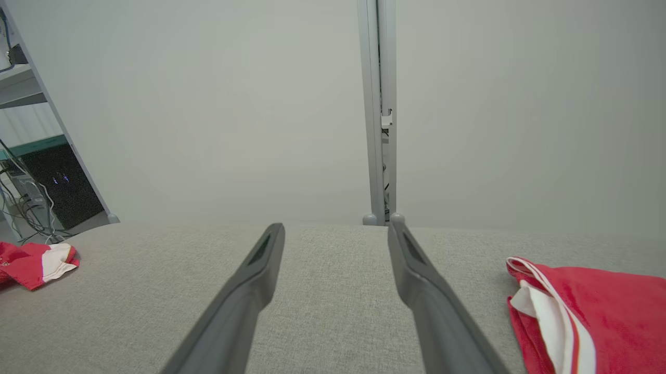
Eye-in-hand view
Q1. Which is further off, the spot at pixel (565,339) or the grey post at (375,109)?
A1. The grey post at (375,109) is more distant.

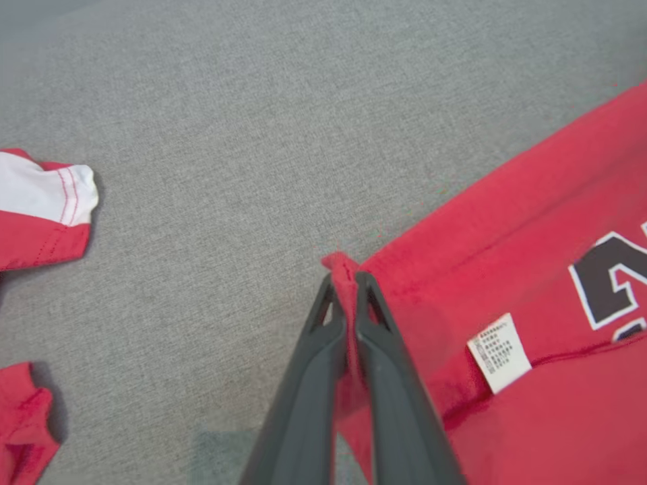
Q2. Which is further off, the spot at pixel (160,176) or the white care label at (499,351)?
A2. The spot at pixel (160,176) is more distant.

